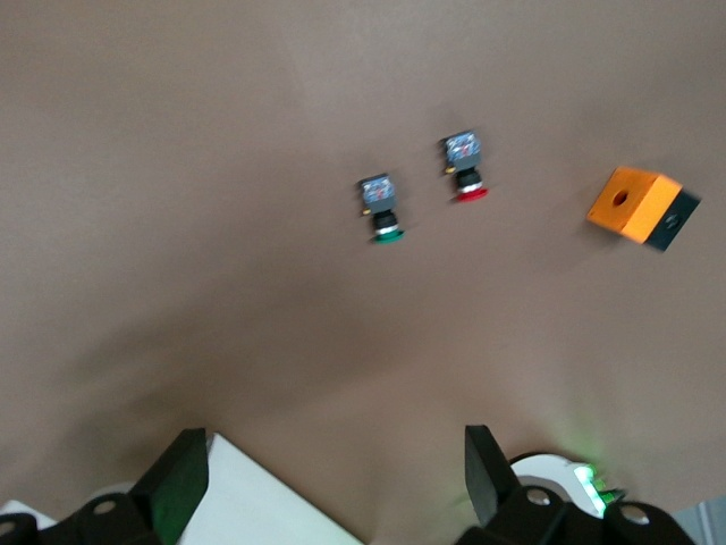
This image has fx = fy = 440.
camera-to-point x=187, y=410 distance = 61.1 cm.
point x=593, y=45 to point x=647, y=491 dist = 73.0 cm.
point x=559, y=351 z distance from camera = 63.8 cm.
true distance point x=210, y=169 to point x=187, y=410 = 33.6 cm.
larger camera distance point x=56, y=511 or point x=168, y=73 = Point x=56, y=511.
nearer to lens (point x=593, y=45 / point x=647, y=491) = Point x=593, y=45.
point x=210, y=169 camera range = 50.5 cm.
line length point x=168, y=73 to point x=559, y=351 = 61.8 cm.
